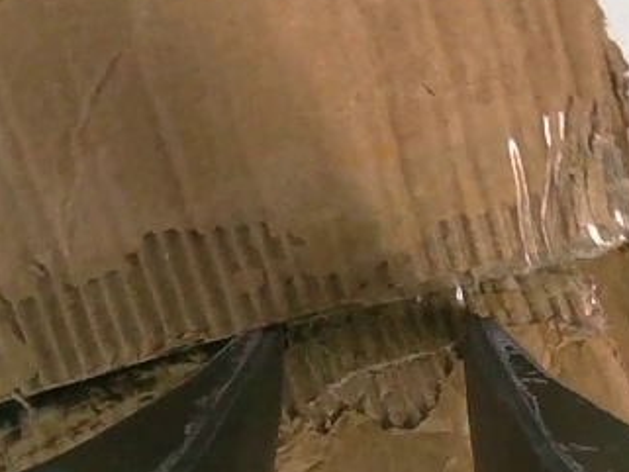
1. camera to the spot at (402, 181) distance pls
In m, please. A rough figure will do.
0.13
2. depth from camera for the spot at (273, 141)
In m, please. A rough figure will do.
0.13
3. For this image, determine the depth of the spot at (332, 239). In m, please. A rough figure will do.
0.13
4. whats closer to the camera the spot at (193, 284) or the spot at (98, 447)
spot at (98, 447)
